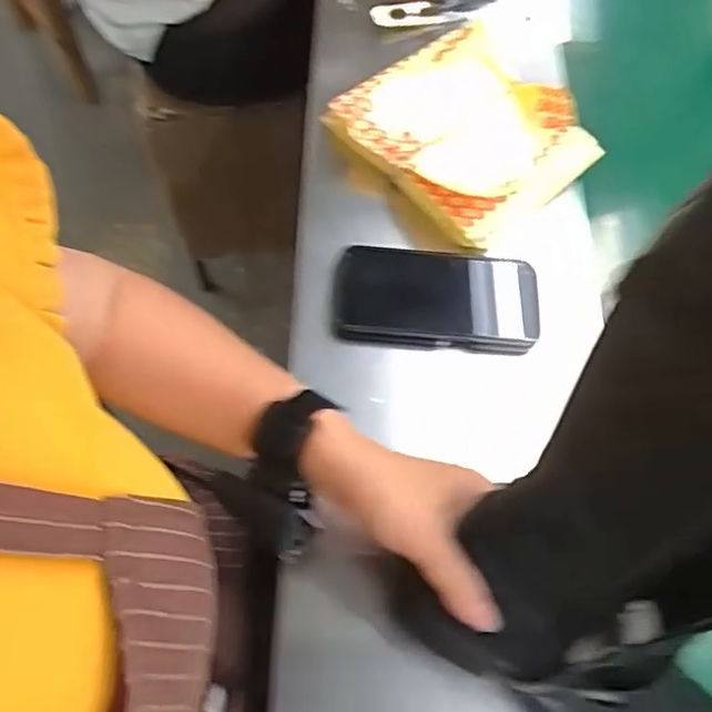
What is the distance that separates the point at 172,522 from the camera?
299 mm

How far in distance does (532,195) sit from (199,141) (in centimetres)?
59.2

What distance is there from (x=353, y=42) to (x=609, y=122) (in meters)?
1.374

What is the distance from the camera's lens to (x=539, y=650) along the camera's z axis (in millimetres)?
355

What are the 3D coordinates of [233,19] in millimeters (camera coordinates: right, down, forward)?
(-155, -426, 834)

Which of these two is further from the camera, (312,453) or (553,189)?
(553,189)

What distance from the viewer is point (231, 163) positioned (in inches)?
40.48

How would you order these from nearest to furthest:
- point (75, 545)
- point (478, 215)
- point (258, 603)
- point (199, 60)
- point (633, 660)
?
point (75, 545) < point (633, 660) < point (258, 603) < point (478, 215) < point (199, 60)

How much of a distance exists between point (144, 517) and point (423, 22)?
0.581 metres

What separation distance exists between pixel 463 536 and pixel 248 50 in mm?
739

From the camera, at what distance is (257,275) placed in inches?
54.96

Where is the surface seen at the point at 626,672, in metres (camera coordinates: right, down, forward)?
(0.133, 0.156, 0.326)

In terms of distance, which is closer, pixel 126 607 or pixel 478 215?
pixel 126 607

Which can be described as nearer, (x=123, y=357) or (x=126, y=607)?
(x=126, y=607)

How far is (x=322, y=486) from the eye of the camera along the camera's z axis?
38.0 cm

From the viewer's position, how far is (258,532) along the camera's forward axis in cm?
41.4

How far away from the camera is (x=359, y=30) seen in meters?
0.685

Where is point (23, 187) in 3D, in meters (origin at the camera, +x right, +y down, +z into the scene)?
(-0.143, -0.072, 0.284)

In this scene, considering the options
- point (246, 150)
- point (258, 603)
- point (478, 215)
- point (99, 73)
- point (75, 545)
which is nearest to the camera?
point (75, 545)

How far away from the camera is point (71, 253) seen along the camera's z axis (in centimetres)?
42.9

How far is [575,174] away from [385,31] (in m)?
0.250

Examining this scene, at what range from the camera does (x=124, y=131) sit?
1550mm

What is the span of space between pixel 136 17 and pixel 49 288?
565 millimetres
